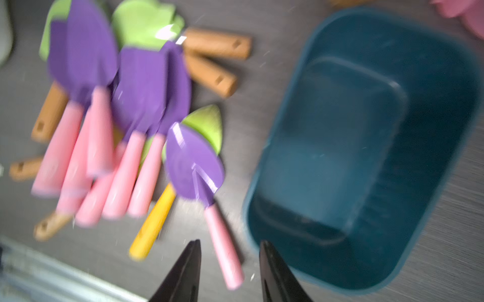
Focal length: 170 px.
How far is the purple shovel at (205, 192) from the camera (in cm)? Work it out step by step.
Physical size ≈ 18.0 cm
Opposite edges: (172, 125), (235, 251)
Size in pixels = √((235 - 172)² + (251 - 125)²) = 141 px
Depth = focal length · physical size / size in pixels = 170 · 18.0 / 141 = 21.7 cm
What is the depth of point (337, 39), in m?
0.182
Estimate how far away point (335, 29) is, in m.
0.165
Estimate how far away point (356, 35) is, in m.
0.172
